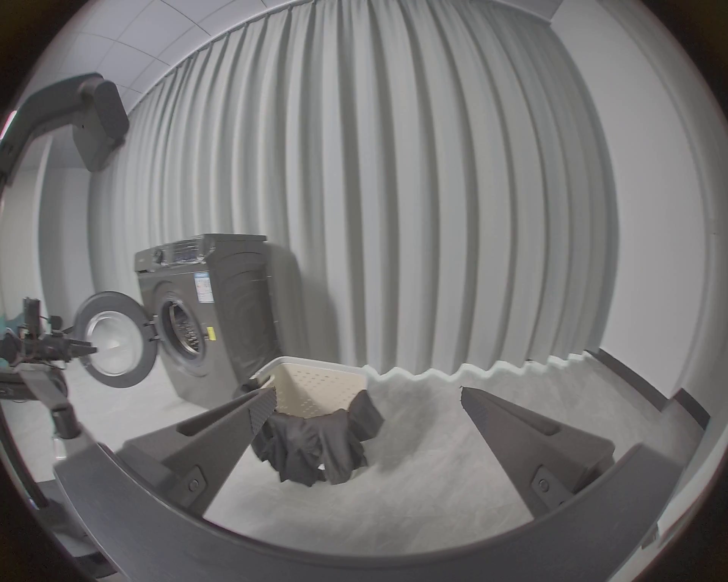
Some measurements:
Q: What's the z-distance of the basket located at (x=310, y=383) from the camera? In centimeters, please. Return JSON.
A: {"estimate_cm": 71.9}
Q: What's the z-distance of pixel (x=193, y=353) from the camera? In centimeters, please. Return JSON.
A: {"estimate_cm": 75.1}
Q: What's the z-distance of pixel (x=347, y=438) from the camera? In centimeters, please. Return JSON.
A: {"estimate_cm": 39.5}
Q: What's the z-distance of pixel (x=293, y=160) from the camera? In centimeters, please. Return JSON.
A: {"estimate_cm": 89.9}
